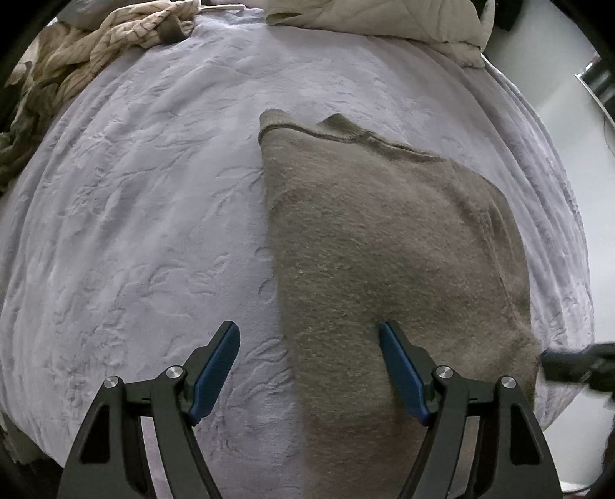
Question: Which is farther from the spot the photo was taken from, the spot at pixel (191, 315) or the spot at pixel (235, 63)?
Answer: spot at pixel (235, 63)

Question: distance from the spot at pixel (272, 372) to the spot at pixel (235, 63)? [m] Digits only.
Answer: 0.371

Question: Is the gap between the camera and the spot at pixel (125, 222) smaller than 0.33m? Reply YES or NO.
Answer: YES

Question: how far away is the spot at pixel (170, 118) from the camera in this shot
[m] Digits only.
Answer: 0.207

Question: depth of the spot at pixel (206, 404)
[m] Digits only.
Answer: 0.071

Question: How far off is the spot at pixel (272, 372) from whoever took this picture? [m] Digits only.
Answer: 0.149

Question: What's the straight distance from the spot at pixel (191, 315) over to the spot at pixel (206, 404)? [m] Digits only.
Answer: 0.094

